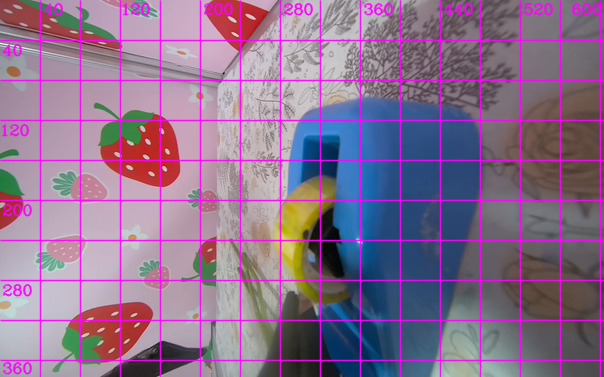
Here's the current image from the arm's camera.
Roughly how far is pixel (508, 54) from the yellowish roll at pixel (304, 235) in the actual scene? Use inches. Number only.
3.4
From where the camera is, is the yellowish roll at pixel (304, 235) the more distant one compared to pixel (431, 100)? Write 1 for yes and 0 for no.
0
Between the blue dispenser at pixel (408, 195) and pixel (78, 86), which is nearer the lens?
blue dispenser at pixel (408, 195)
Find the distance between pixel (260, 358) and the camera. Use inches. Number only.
11.4
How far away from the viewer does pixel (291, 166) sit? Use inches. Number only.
3.7
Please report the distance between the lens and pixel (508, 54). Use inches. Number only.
2.7
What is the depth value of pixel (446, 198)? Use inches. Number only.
2.7
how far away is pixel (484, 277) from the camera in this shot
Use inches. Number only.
3.0
